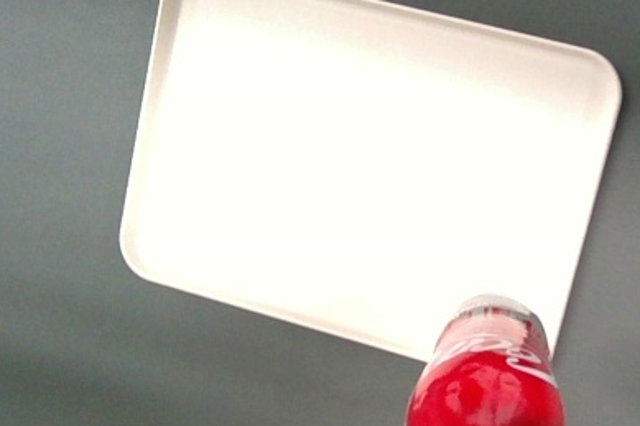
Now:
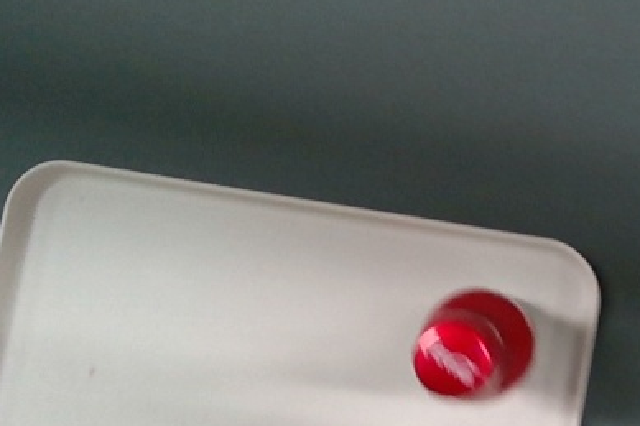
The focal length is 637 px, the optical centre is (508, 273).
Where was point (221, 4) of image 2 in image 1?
out of view
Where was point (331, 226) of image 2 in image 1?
[411, 27]
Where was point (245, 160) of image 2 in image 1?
out of view
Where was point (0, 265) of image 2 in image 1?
[158, 44]
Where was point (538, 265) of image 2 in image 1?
[574, 70]
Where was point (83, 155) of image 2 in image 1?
out of view
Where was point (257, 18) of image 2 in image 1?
out of view
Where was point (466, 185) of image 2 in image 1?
out of view
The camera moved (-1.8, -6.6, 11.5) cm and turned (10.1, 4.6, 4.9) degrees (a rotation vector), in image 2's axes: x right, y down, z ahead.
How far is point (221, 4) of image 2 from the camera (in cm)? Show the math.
Match in image 1: out of view, so can't triangulate
Estimated depth: about 40.9 cm
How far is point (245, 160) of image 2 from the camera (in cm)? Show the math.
Match in image 1: out of view, so can't triangulate
Estimated depth: about 40.3 cm
